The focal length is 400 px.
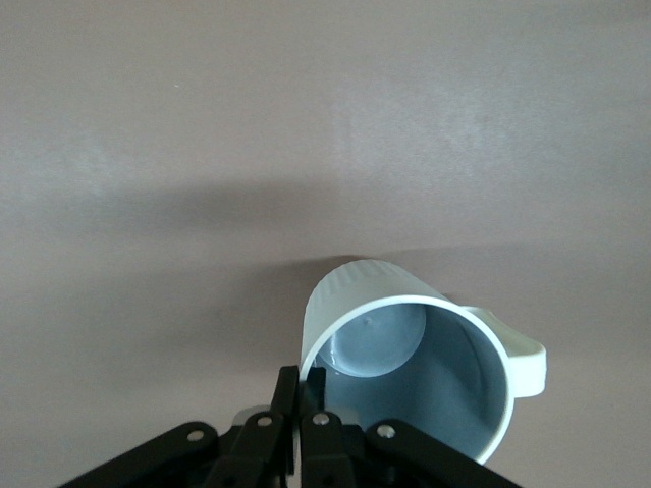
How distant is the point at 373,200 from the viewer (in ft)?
0.82

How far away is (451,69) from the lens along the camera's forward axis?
0.771ft

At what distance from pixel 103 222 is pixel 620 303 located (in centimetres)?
34.7

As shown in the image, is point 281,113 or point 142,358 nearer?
point 281,113

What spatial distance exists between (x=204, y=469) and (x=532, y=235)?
0.23 meters

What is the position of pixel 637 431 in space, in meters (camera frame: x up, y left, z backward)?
(-0.132, -0.220, -0.274)

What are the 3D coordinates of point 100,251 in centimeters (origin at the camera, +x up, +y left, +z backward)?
(-0.5, 15.1, -26.4)

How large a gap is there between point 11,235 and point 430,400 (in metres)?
0.28

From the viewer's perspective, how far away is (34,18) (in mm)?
239

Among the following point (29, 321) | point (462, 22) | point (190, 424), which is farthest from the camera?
point (29, 321)

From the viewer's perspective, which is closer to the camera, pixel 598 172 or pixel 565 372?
pixel 598 172

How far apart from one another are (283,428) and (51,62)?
26.2 cm

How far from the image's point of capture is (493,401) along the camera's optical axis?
0.16 meters

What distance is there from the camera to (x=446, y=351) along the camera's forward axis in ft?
0.68

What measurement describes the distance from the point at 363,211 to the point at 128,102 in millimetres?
162

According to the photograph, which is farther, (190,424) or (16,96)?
(16,96)

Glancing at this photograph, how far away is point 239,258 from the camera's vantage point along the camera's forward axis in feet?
0.86

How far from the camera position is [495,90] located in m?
0.24

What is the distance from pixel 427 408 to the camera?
0.19 meters

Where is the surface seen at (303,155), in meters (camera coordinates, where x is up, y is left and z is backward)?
(0.056, 0.014, -0.247)

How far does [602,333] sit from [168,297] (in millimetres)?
294

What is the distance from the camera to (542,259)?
254 millimetres

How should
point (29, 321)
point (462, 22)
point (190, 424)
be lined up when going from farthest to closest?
point (29, 321) > point (462, 22) > point (190, 424)
